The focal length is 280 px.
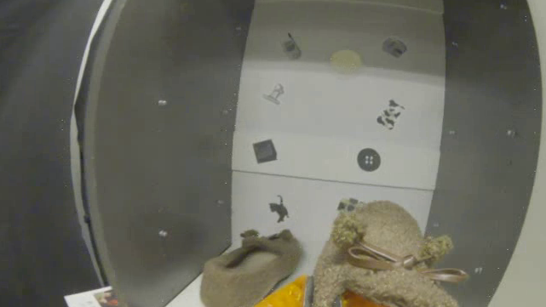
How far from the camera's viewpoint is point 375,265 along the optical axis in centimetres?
11.2

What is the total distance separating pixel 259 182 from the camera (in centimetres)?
47.4

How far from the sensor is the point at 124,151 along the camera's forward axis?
0.231m

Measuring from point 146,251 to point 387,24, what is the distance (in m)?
0.520

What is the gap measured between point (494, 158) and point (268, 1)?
1.576ft

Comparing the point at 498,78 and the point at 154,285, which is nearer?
the point at 498,78

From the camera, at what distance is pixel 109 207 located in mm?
212

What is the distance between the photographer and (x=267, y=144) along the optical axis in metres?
0.467

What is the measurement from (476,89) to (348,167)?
0.782ft

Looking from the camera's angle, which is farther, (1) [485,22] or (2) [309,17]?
(2) [309,17]

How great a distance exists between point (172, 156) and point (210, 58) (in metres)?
0.167

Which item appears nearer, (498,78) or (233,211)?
(498,78)

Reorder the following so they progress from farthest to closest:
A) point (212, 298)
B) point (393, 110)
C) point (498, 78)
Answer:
point (393, 110)
point (212, 298)
point (498, 78)

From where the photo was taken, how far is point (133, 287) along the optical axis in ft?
0.748

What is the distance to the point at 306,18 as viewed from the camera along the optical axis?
445 mm

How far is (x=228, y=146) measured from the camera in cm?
46.4

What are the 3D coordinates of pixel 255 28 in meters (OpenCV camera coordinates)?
(-0.040, -0.265, 0.469)

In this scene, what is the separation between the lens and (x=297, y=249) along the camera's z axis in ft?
1.331

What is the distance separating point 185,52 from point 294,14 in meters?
0.251

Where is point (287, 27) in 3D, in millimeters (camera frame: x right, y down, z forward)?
(17, -259, 454)

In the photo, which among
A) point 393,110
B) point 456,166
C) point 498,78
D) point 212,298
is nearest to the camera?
point 498,78

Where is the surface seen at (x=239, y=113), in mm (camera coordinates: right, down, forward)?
(-59, -80, 479)

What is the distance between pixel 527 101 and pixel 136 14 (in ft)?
1.146
